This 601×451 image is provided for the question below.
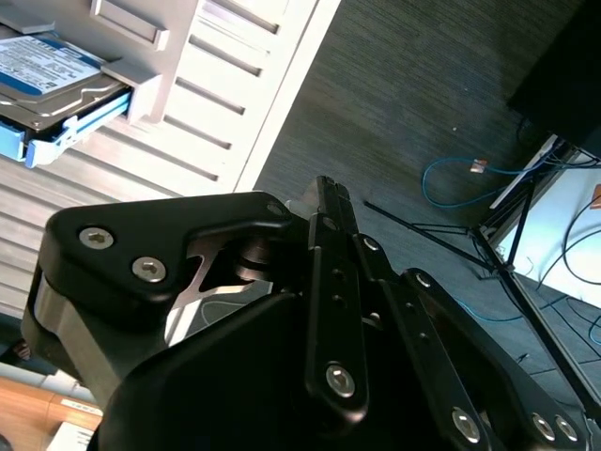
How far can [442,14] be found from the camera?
103.7 centimetres

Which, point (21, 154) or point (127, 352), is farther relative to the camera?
point (21, 154)

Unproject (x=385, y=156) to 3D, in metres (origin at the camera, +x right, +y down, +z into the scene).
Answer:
(0.292, -0.230, 1.270)

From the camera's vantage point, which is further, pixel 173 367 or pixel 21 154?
pixel 21 154

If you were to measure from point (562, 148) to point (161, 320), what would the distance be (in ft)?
4.330

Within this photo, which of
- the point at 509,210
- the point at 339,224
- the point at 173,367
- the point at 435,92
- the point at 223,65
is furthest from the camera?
the point at 509,210

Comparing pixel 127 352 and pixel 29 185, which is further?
pixel 29 185

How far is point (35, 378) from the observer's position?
879 mm

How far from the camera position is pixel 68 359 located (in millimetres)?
84

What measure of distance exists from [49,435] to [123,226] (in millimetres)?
1125

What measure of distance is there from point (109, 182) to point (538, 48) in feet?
3.984

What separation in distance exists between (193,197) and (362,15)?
1133 millimetres

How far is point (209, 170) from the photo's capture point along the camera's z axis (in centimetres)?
39.6

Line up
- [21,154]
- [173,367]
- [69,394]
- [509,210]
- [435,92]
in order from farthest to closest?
[509,210]
[435,92]
[69,394]
[21,154]
[173,367]

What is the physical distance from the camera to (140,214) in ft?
0.289

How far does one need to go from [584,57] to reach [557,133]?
0.212 metres

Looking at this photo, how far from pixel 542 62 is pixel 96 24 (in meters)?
1.200

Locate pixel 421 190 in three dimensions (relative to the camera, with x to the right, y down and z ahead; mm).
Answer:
(435, -120, 1331)

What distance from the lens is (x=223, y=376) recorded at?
0.064 metres

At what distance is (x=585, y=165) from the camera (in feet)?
3.605

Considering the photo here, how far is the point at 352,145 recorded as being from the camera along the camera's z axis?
1.253 m

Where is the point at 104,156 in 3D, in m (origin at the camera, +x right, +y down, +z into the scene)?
(-0.207, -0.071, 0.391)

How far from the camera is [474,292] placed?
1571 millimetres
